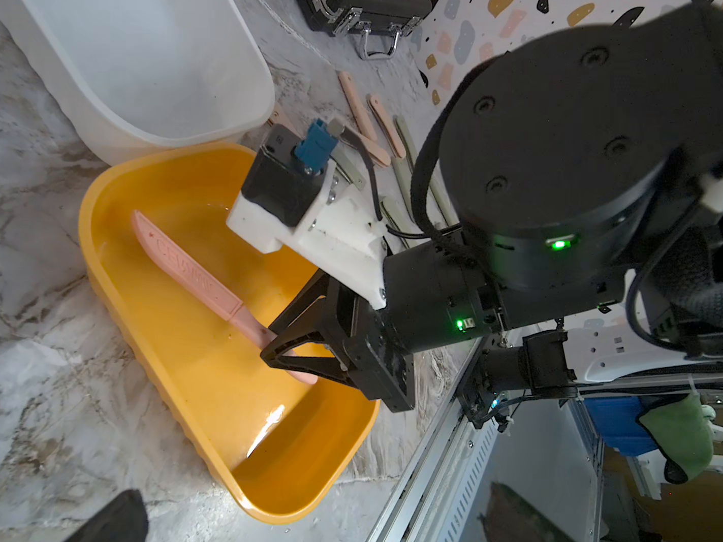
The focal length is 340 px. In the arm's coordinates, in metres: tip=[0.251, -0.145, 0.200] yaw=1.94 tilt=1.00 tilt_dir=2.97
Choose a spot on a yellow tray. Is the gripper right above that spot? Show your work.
Yellow tray: at (275, 432)
Where the gripper would land: (143, 467)
Offset right in the image: about 0.101 m
Offset up in the image: about 0.022 m
Image right, in the arm's axes = (cos(yaw), sin(yaw)) = (cos(1.94), sin(1.94)) = (-0.361, 0.933)
Image up, in the arm's axes = (-sin(yaw), cos(yaw)) = (-0.933, -0.361)
Move = offset right * image right + offset up * image up = 0.101 * (-0.361, 0.933) + 0.022 * (-0.933, -0.361) = (-0.057, 0.086) m
Target = tip + move = (0.251, -0.145) + (-0.057, 0.086) = (0.194, -0.059) m
Length of the move = sqrt((-0.057)^2 + 0.086^2) = 0.103 m
Lined up (within 0.02 m)? 0.103 >= 0.02, so no
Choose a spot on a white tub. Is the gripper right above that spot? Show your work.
White tub: at (150, 66)
Where the gripper would land: (143, 467)
Offset right in the image: about -0.045 m, after correcting for the viewing angle (in raw pixels, the point is right of the landing spot)
Offset up in the image: about 0.299 m
Image right, in the arm's axes = (cos(yaw), sin(yaw)) = (cos(1.94), sin(1.94)) = (-0.361, 0.933)
Image up, in the arm's axes = (-sin(yaw), cos(yaw)) = (-0.933, -0.361)
Move = offset right * image right + offset up * image up = -0.045 * (-0.361, 0.933) + 0.299 * (-0.933, -0.361) = (-0.263, -0.150) m
Target = tip + move = (0.251, -0.145) + (-0.263, -0.150) = (-0.012, -0.295) m
Length of the move = sqrt((-0.263)^2 + (-0.150)^2) = 0.303 m
Lined up (within 0.02 m)? 0.303 >= 0.02, so no
